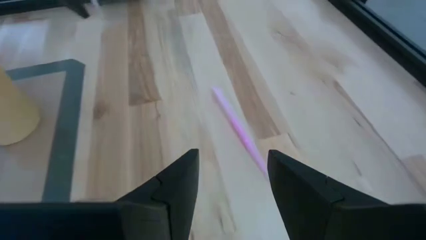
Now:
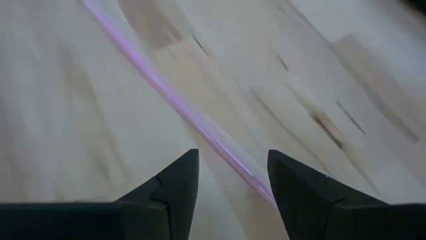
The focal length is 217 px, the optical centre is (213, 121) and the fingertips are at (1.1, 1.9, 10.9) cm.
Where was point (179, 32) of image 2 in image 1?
[279, 130]
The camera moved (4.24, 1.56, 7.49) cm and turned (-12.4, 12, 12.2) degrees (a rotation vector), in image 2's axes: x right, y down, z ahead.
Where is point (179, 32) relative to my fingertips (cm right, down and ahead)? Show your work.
In image 1: (279, 130)
Lens distortion: small
Without the rotation = (279, 130) rotated by (12.4, -12, -12.2) degrees = (228, 74)
Disparity in x = 228 - 179 = 49 px
Pixels from centre = 228 - 213 = 15 px
Depth = (focal length * move right - pixels from centre * move ahead) / disparity = (217 * 4.24 - 15 * 7.49) / 49 = (920.08 - 112.35) / 49 = 807.73 / 49 = 16.5 cm
Right of the camera = (x - centre x) * depth / focal length = (179 - 213) * 16.5 / 217 = -2.6 cm
Down from the camera = (y - centre y) * depth / focal length = (32 - 121) * 16.5 / 217 = -6.8 cm
From the fingertips = (right, down, depth) - fingertips = (-2.6, -6.8, 16.5) - (1.1, 1.9, 10.9) = (-3.7, -8.7, 5.6) cm
Is that point where the fingertips would close? no
